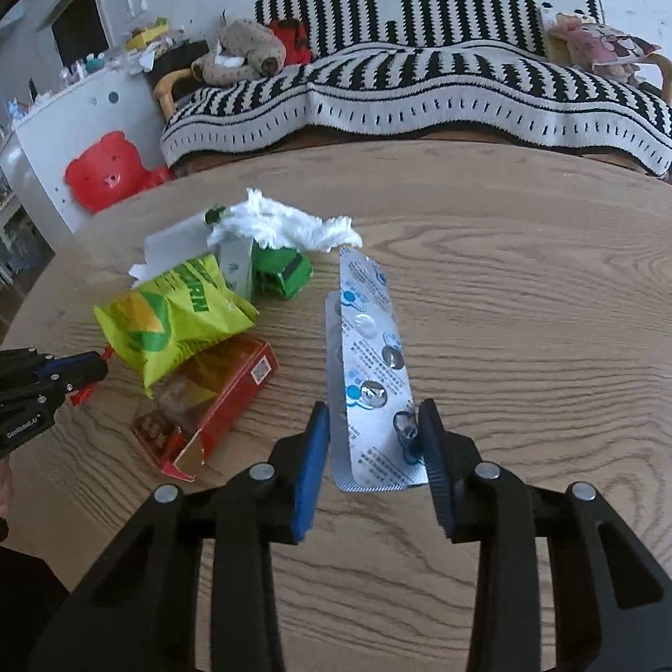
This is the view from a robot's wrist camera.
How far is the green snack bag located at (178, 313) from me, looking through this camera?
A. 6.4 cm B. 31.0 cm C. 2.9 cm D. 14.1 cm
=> D
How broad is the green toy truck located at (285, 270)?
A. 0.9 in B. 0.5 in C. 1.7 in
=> C
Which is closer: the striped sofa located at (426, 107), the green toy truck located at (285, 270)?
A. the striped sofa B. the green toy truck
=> B
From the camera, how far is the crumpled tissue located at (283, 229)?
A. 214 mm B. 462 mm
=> A
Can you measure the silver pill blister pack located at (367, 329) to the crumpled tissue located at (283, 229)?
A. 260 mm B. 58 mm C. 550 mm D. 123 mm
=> D
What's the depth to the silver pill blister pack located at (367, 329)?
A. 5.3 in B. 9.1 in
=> A
